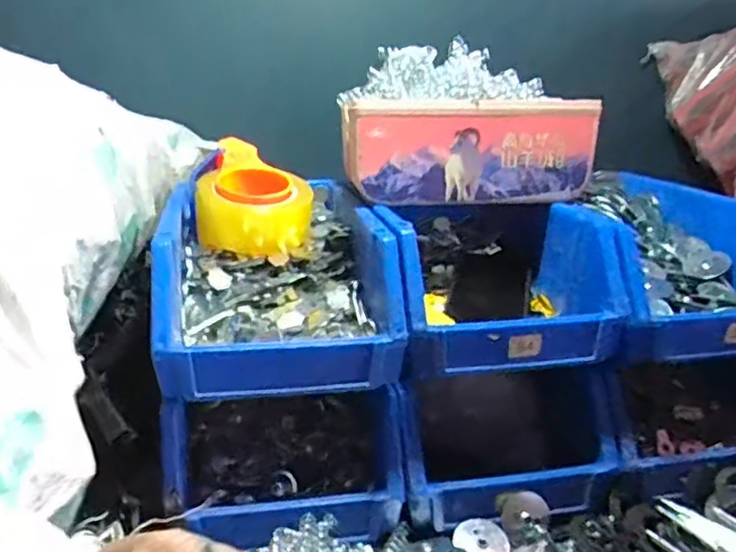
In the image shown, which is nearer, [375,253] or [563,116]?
[375,253]

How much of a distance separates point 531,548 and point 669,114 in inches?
31.27

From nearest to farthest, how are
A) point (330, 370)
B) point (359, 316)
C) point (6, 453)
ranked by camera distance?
point (6, 453) < point (330, 370) < point (359, 316)

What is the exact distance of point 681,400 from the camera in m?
0.687

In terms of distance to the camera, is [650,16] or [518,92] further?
[650,16]

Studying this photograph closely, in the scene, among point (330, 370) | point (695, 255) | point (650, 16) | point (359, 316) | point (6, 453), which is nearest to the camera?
point (6, 453)

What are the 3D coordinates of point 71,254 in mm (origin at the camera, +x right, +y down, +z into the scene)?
(-237, -17, 493)

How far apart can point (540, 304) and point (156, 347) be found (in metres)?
0.386

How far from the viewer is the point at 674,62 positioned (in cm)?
102.1

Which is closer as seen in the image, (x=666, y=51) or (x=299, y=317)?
(x=299, y=317)

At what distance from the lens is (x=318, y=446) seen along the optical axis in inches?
24.32

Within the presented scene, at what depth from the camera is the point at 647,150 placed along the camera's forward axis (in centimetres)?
108.1

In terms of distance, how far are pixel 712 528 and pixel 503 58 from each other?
2.847 feet

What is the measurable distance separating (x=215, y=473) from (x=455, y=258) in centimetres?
35.2

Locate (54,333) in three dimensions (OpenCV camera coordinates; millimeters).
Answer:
(-225, 41, 441)

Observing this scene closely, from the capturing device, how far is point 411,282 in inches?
20.34

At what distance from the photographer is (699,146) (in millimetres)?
991

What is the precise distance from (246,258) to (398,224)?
6.68 inches

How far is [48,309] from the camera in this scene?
0.441 metres

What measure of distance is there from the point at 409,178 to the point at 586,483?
1.084 feet

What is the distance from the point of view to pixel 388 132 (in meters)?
0.598

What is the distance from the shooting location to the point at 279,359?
0.491 m

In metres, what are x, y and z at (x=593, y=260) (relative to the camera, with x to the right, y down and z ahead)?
(0.206, -0.014, 0.567)
